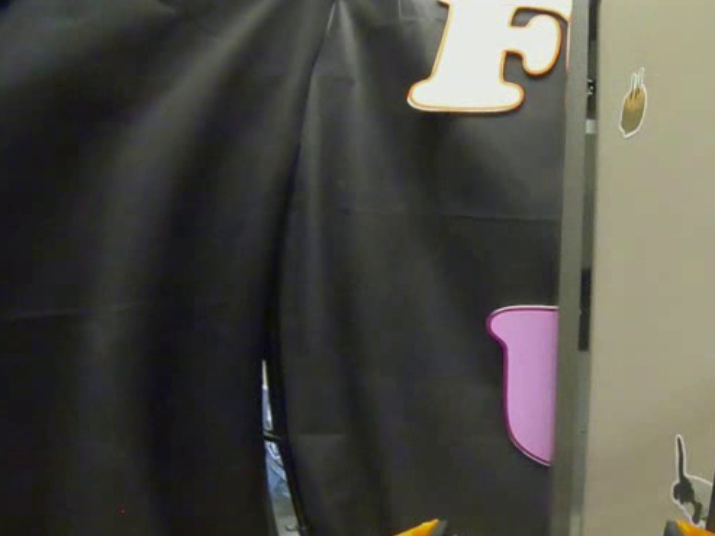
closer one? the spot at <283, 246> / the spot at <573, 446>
spot at <573, 446>
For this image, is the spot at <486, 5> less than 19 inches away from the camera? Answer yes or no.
no
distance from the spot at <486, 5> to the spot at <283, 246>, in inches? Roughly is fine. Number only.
22
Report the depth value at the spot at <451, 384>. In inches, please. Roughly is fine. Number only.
26
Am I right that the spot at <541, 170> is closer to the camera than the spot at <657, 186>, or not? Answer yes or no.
no
